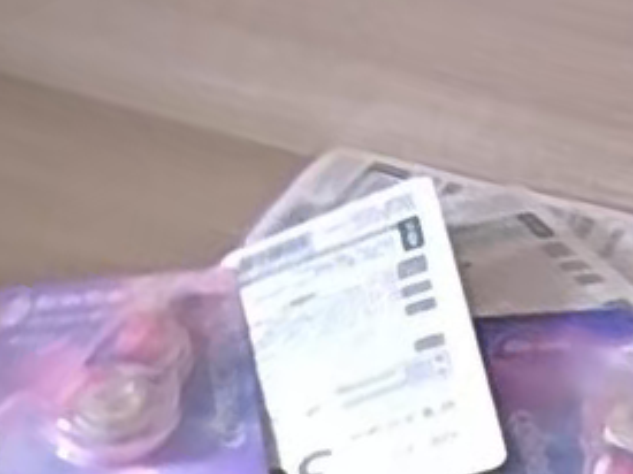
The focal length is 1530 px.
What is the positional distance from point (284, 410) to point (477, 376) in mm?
73

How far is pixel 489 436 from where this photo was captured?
508 millimetres

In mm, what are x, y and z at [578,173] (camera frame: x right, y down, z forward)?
(117, -28, 678)

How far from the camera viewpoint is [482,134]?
0.69 metres

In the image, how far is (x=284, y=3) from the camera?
720 mm

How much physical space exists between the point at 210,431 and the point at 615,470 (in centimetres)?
14.6

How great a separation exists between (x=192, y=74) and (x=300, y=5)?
100 mm

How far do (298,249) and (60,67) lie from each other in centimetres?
28.9

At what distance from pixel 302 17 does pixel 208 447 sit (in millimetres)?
252

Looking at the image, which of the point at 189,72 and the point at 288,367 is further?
the point at 189,72

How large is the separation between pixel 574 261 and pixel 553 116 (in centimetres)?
8.1

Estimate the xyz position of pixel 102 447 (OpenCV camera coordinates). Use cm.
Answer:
(-7.6, 7.5, 54.1)

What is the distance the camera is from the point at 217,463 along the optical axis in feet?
1.76

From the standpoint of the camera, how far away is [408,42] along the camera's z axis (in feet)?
2.26

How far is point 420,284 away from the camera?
0.58 meters

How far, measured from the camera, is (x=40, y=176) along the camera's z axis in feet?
2.97

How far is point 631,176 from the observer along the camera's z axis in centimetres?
66.8

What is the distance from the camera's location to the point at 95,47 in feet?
2.75

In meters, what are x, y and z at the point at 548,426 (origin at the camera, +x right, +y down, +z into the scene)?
(0.083, 0.067, 0.537)
